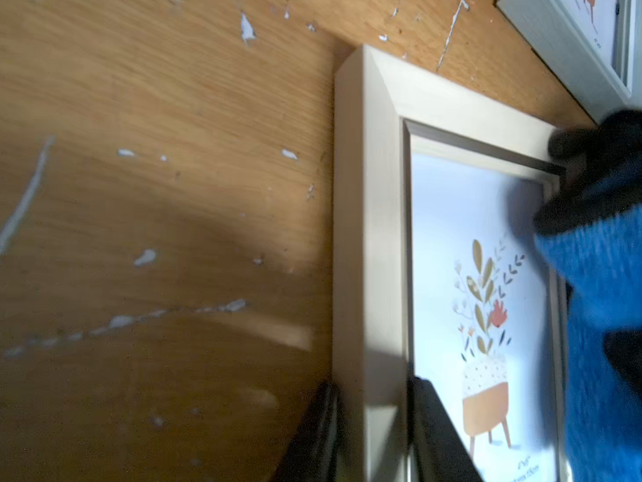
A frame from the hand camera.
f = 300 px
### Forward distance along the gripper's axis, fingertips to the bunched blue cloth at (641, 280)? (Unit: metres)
0.030 m

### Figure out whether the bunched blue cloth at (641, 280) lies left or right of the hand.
right

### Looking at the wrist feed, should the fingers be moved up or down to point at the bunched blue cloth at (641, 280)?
up

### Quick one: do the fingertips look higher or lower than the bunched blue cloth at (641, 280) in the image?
lower

